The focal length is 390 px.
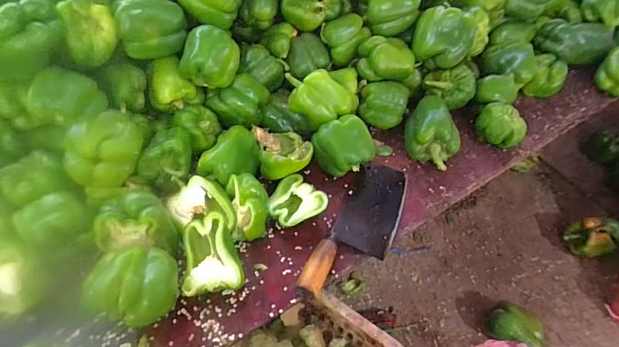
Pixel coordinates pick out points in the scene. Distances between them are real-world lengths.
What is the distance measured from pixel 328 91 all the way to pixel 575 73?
2.427 feet

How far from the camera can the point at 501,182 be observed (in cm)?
108.9

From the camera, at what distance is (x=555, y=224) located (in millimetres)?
1004

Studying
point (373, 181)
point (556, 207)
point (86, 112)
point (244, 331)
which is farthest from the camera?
point (556, 207)

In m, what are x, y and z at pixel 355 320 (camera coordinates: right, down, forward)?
(0.062, 0.199, 0.522)

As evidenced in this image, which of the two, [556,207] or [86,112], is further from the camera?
[556,207]

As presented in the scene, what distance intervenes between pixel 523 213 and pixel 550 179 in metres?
0.23

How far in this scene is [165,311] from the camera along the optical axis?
50.2 centimetres

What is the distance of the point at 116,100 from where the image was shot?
60.2 centimetres

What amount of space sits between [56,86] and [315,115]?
375 mm

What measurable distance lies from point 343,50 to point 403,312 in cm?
55.6

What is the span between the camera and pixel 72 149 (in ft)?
1.76

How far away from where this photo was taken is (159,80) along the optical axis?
0.64 metres

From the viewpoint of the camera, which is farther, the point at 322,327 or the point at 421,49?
the point at 421,49

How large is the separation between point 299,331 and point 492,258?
1.935ft

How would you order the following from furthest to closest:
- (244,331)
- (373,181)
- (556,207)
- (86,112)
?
(556,207) > (373,181) > (86,112) > (244,331)

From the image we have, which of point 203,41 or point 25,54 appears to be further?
point 203,41

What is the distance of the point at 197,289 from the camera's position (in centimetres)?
49.6

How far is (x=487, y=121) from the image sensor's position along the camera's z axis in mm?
724

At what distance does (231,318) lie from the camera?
1.653 ft

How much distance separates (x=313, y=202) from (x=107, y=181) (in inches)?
11.67

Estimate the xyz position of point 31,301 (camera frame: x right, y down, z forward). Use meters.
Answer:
(-0.355, 0.163, 0.494)

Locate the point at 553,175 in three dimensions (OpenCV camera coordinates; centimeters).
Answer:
(74.9, 0.7, 118.8)
